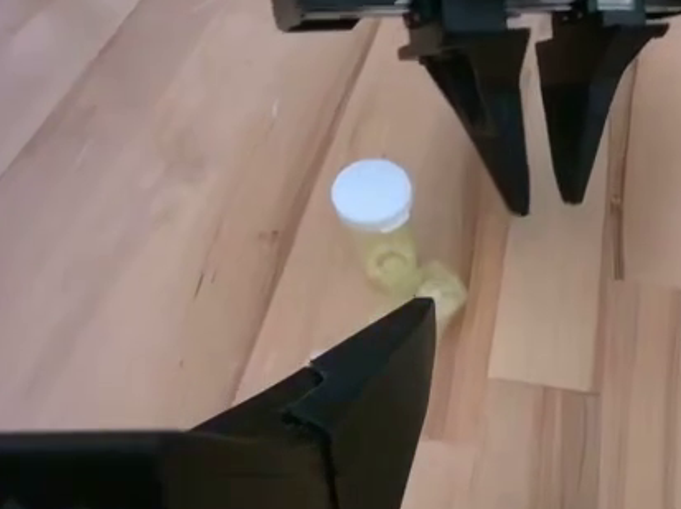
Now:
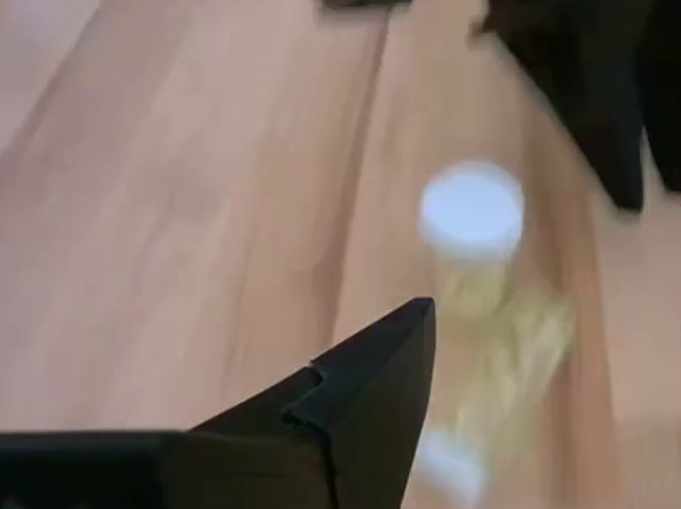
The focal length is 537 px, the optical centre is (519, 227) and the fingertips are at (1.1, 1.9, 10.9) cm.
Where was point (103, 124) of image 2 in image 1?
[128, 99]
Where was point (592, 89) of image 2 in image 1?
[487, 109]
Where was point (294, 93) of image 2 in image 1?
[284, 86]
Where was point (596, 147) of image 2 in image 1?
[491, 156]
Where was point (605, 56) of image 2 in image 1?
[502, 83]
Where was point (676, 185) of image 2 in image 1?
[568, 195]
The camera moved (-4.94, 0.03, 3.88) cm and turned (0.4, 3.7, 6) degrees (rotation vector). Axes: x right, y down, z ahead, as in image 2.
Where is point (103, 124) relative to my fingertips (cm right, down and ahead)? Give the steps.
Match in image 1: (128, 99)
Lens distortion: small
With the camera's turn undone = (128, 99) rotated by (-0.4, -3.7, -6) degrees = (61, 142)
Disparity in x = 61 - 103 = -42 px
Pixels from centre = 61 - 519 = -458 px
Depth = (focal length × move right - pixels from centre × move ahead) / disparity = (537 × (-4.94) - (-458) × 3.88) / (-42) = (-2652.78 - (-1777.04)) / (-42) = -875.74 / (-42) = 20.9 cm
Right of the camera ≈ -16.5 cm
Down from the camera ≈ -4.0 cm
From the fingertips = (right, down, depth) - fingertips = (-16.5, -4.0, 20.9) - (1.1, 1.9, 10.9) = (-17.6, -5.9, 10.0) cm
Between the fingers? no
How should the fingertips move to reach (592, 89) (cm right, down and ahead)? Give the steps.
Match in image 1: (487, 109)
Lens distortion: small
With the camera's turn undone = (487, 109) rotated by (-0.4, -3.7, -6) degrees = (440, 118)
Disparity in x = 440 - 592 = -152 px
Pixels from centre = 440 - 519 = -79 px
Depth = (focal length × move right - pixels from centre × move ahead) / disparity = (537 × (-4.94) - (-79) × 3.88) / (-152) = (-2652.78 - (-306.52)) / (-152) = -2346.26 / (-152) = 15.4 cm
Right of the camera = (x - centre x) × depth / focal length = (592 - 519) × 15.4 / 537 = 2.1 cm
Down from the camera = (y - centre y) × depth / focal length = (89 - 227) × 15.4 / 537 = -4.0 cm
From the fingertips = (right, down, depth) - fingertips = (2.1, -4.0, 15.4) - (1.1, 1.9, 10.9) = (1.0, -5.9, 4.5) cm
Between the fingers? no
